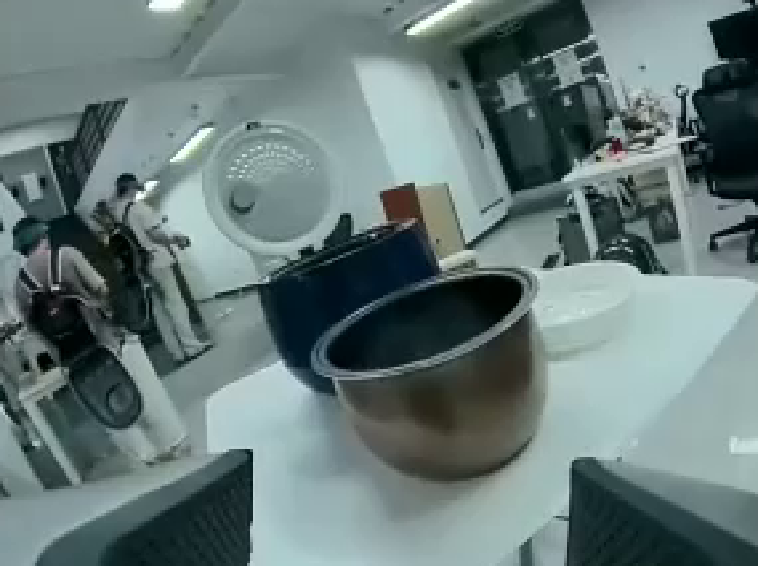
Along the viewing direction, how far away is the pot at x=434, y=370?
Around 0.310 m.
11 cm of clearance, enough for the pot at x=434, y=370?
No
